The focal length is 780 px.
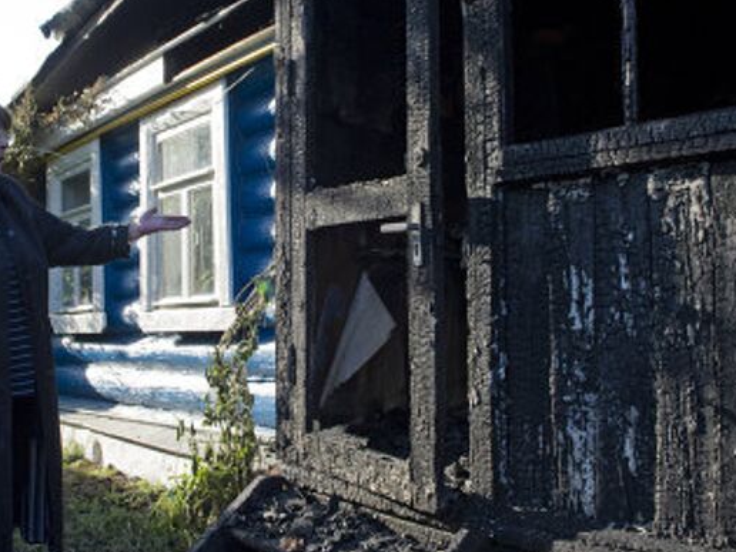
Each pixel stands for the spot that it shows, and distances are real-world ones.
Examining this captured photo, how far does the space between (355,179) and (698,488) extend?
2.05 m

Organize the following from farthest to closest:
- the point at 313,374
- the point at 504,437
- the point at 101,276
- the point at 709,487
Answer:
the point at 101,276 > the point at 313,374 > the point at 504,437 > the point at 709,487

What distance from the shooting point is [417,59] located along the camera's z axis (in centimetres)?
286

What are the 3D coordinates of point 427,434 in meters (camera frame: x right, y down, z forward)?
(0.21, 0.56, 2.74)

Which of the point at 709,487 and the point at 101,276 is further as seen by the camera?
the point at 101,276

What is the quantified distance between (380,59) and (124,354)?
3.68 metres

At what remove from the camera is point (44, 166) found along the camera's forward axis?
308 inches

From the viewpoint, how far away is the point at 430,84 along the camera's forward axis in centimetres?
280

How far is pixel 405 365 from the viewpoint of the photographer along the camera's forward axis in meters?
3.69

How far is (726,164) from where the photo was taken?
7.00 feet

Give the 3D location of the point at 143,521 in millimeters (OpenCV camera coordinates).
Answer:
(-1161, 1267, 3970)

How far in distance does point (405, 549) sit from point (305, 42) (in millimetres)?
2116

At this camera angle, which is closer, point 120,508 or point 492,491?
point 492,491

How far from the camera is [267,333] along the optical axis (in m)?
4.72

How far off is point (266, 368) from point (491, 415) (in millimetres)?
2227

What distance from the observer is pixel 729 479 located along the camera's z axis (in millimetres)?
2091

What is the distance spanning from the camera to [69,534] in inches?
159

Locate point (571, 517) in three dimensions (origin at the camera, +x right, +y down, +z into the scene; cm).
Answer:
(64, 76, 243)

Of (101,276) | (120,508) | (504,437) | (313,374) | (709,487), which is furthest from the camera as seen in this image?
(101,276)

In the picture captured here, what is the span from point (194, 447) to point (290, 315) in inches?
37.9

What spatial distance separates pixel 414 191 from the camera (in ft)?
9.21

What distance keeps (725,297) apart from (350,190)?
1511 millimetres

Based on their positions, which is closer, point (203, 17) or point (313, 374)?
point (313, 374)
